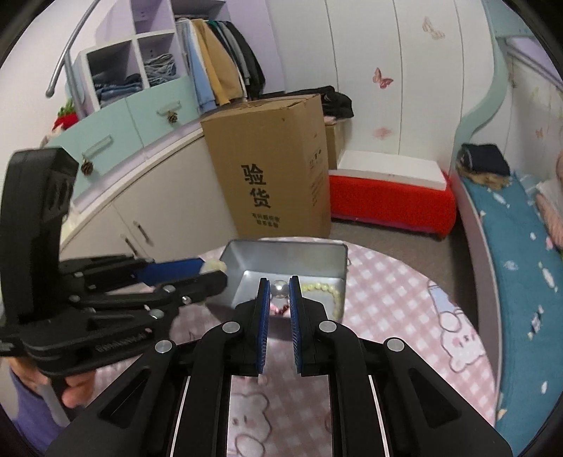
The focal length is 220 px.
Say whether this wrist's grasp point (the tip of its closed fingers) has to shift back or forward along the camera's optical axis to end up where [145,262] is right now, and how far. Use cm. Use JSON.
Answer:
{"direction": "forward", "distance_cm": 1.9}

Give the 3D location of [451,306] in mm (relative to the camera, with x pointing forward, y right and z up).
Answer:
(201, 223, -93)

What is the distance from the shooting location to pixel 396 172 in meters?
1.038

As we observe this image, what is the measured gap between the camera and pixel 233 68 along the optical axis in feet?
2.865

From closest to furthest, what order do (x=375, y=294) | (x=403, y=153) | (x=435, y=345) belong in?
(x=435, y=345) < (x=375, y=294) < (x=403, y=153)

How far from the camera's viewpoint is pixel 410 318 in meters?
0.211

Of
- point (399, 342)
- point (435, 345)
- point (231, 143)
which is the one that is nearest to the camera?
point (399, 342)

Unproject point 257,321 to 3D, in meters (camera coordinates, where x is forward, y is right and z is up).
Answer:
(0.085, -0.009, -0.036)

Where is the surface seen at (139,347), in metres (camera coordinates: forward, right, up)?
(0.074, -0.063, -0.052)

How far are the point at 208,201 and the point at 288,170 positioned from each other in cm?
42.8

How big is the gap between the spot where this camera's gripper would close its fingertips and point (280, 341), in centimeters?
13.3

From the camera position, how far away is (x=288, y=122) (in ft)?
2.177

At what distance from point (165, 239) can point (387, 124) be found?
137.9cm

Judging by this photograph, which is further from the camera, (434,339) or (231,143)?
(231,143)

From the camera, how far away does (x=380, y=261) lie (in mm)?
282

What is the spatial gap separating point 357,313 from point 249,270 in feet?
0.531

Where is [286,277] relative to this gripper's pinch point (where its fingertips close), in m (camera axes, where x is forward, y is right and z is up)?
(0.166, 0.011, -0.024)

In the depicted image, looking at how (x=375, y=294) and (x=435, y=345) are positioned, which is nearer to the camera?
(x=435, y=345)

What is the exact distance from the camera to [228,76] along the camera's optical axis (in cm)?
86.4

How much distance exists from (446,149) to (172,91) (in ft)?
5.157

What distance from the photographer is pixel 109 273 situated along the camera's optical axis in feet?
0.409

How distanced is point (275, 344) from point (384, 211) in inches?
44.66

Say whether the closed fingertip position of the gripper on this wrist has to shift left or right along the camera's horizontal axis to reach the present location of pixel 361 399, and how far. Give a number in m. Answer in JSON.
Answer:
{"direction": "right", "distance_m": 0.022}

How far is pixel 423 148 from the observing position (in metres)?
1.087

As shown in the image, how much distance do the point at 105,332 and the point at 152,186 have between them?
2.598 feet

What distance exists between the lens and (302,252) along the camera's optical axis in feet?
0.839
